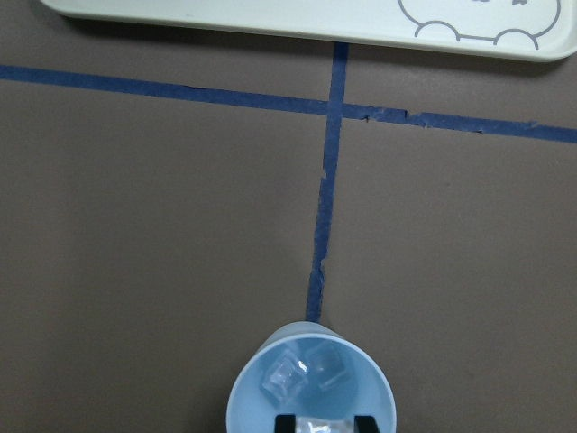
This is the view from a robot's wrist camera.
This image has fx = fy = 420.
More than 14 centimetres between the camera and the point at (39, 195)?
yes
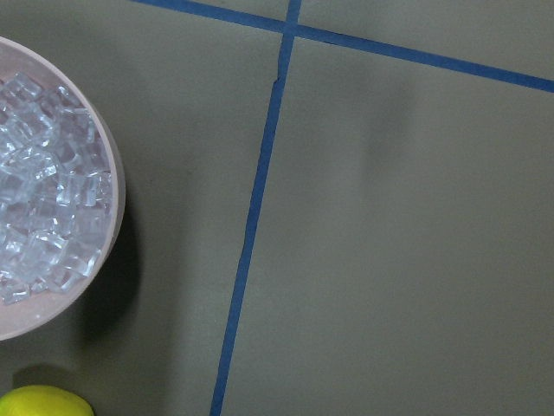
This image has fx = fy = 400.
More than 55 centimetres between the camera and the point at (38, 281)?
no
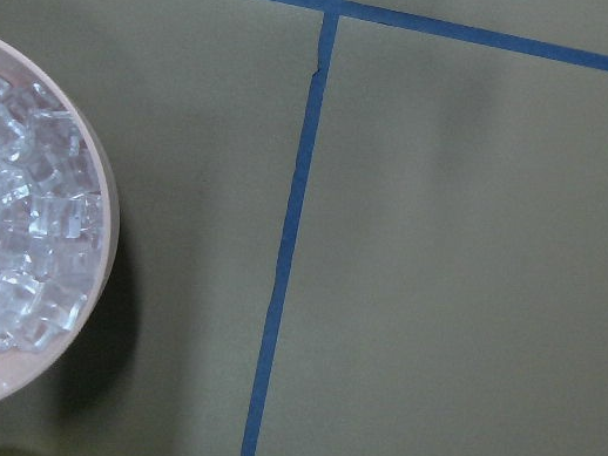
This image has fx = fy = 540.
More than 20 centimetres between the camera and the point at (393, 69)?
yes
